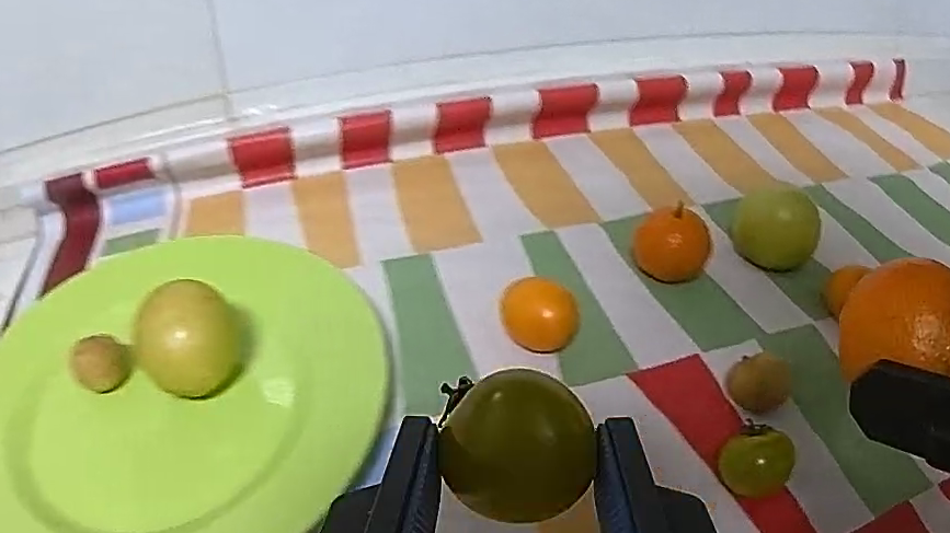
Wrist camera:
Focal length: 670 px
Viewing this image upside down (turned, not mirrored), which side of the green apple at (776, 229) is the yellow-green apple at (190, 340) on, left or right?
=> right
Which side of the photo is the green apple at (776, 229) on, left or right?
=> right
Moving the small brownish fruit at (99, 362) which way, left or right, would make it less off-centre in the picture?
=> right
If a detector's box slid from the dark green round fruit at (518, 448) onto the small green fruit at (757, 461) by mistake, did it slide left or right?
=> right
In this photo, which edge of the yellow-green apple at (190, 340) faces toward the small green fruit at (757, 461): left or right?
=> right
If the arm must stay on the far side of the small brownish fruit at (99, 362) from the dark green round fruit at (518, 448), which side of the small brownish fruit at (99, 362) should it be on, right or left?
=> left
